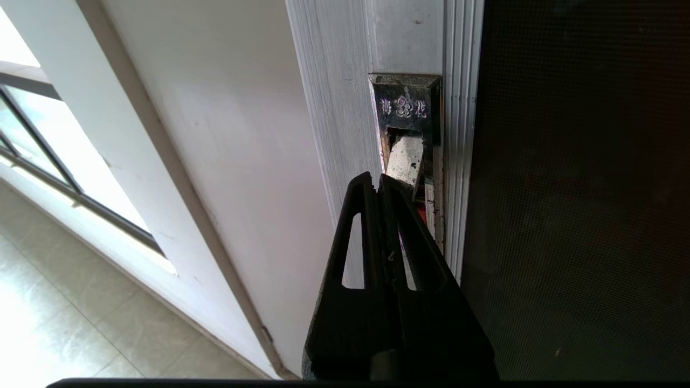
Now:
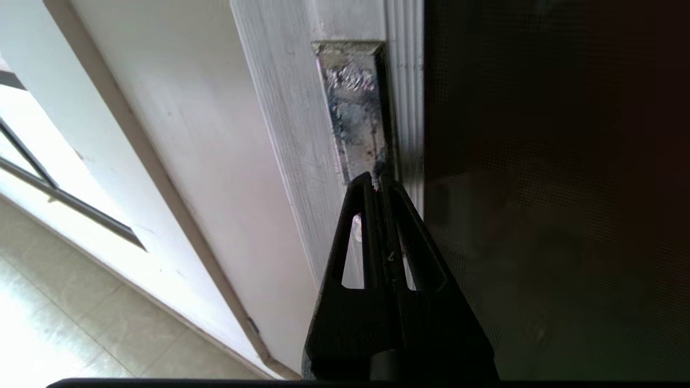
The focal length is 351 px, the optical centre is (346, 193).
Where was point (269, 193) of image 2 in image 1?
[291, 203]
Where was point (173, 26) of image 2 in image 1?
[207, 43]
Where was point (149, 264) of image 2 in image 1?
[167, 270]
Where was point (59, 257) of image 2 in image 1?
[79, 260]
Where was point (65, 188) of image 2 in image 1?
[90, 194]
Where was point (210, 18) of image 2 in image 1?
[244, 36]
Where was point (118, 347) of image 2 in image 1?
[133, 351]
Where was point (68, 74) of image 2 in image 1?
[104, 86]
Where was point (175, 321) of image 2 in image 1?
[189, 328]
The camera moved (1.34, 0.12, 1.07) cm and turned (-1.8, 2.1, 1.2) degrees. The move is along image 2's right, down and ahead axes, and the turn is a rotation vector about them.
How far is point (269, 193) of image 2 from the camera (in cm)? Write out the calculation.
Match in image 1: (291, 203)
Lens distortion: small
Corrected for the turn = (291, 203) rotated by (1.8, -2.1, -1.2) degrees = (278, 193)
Disparity in x = 278 − 269 = 9 px, too small to triangulate
Depth ≈ 57.8 cm
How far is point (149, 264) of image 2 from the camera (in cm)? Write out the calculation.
Match in image 1: (167, 270)
Lens distortion: small
Corrected for the turn = (167, 270) rotated by (1.8, -2.1, -1.2) degrees = (153, 264)
Disparity in x = 153 − 149 = 4 px, too small to triangulate
Depth ≈ 135.5 cm
